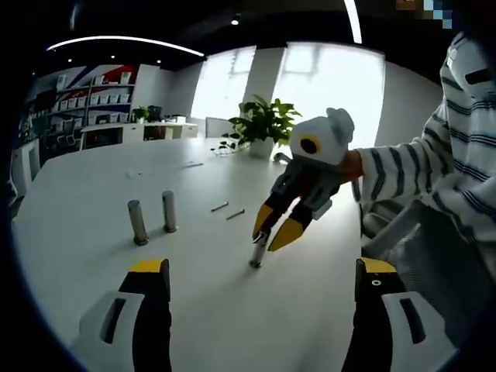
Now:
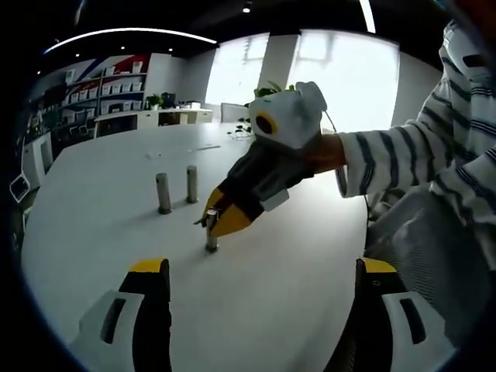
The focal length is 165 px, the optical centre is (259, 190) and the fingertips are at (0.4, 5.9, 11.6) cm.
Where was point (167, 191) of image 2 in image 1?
[141, 221]
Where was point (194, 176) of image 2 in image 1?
[170, 202]
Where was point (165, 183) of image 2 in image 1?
[138, 212]
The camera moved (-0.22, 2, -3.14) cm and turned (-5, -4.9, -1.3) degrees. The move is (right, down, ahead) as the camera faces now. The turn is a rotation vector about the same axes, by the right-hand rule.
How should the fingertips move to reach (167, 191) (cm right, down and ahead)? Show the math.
Same point in image 1: (141, 221)
Lens distortion: too large to triangulate
Depth by eye ≈ 23.1 cm
Right of the camera ≈ -14.5 cm
Down from the camera ≈ 0.2 cm
Offset = (right, down, depth) − fingertips = (-14.5, 0.2, 23.1) − (0.4, 5.9, 11.6) = (-14.9, -5.7, 11.5) cm
Would closing now pinch that exact spot? no
